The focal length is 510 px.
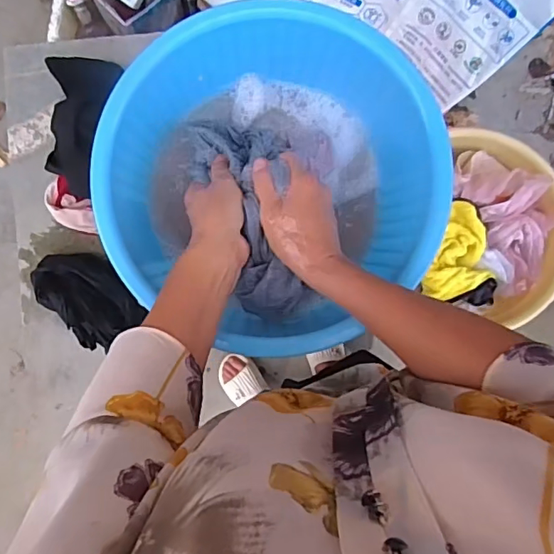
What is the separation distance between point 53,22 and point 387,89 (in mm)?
1053

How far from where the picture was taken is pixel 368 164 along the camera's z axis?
61.7cm

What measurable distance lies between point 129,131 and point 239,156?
0.120 metres

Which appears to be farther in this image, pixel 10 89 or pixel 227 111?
pixel 10 89

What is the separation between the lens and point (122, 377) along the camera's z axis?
1.328ft

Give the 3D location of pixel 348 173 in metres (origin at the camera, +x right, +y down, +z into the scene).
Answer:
(0.085, -0.125, 0.617)

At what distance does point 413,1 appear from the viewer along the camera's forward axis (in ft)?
2.736

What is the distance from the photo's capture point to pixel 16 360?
1.479 metres

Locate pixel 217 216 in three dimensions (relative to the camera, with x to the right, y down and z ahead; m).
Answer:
(-0.058, -0.059, 0.486)

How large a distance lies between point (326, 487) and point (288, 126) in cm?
43.9

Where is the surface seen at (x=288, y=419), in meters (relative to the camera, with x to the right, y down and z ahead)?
(0.008, 0.105, 0.380)

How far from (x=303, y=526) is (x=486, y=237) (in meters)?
0.888

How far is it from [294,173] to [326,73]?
0.148 metres

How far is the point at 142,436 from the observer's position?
1.162 feet

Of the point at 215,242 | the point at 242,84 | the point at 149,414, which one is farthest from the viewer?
the point at 242,84

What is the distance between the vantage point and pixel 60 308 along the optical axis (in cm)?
99.2

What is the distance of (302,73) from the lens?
1.918ft

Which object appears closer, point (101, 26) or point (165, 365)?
point (165, 365)

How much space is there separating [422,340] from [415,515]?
187 millimetres

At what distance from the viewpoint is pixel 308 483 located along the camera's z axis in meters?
0.300

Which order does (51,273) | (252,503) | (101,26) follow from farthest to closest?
(101,26) > (51,273) > (252,503)

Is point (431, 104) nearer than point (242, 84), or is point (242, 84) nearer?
point (431, 104)

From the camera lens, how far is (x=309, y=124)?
2.011ft
